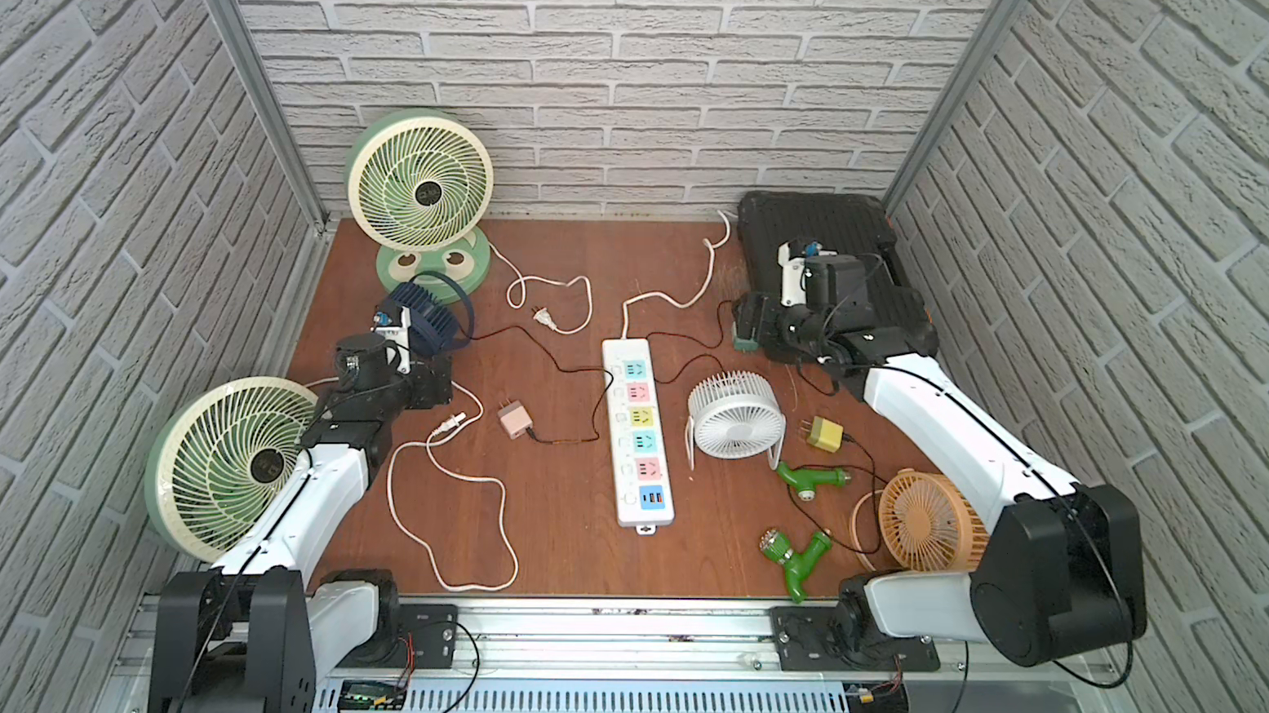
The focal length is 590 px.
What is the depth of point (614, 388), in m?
0.953
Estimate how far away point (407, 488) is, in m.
0.875
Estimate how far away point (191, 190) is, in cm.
85.8
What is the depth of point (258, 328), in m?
1.049
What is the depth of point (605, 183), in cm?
119.8
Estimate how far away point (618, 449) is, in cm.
89.1
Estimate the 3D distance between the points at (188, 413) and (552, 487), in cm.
49.1
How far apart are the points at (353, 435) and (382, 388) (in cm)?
6.3
